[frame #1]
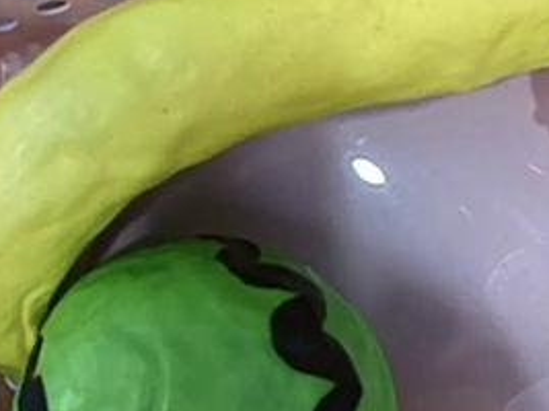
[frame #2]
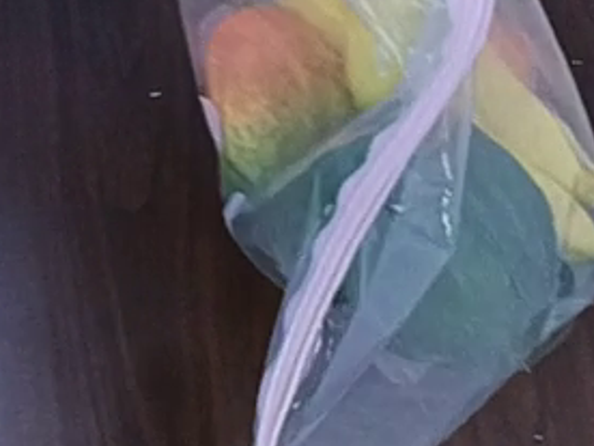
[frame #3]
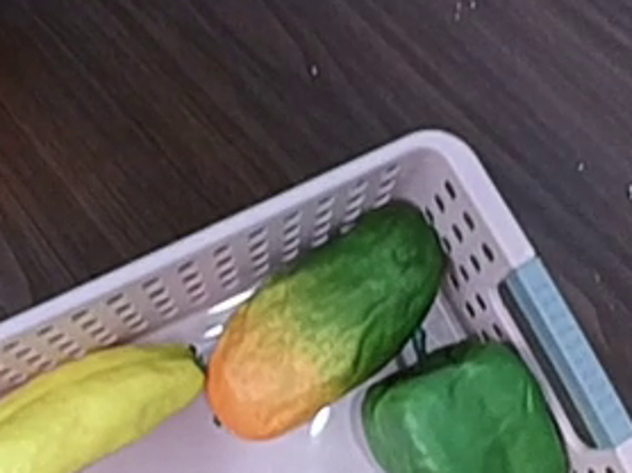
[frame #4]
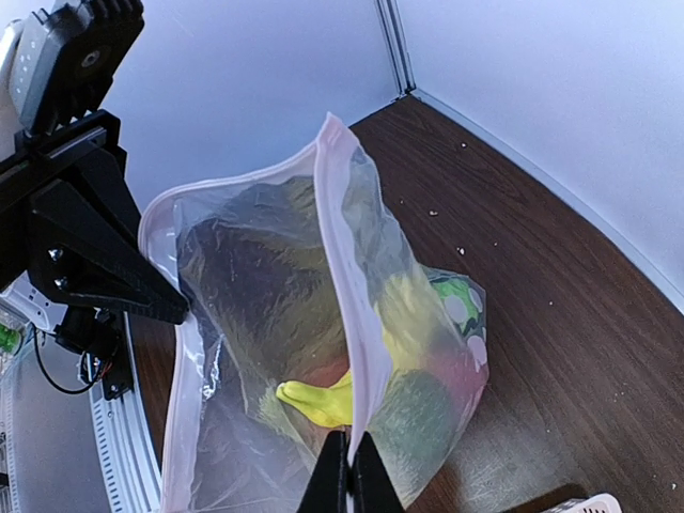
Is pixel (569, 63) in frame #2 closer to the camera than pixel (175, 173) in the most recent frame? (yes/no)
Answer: Yes.
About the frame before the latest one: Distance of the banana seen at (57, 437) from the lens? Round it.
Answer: 27 cm.
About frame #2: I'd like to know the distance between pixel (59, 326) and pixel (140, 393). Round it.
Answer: 6 cm.
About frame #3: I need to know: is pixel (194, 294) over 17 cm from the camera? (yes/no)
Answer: Yes.
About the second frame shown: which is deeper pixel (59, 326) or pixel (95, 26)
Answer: Pixel (95, 26).
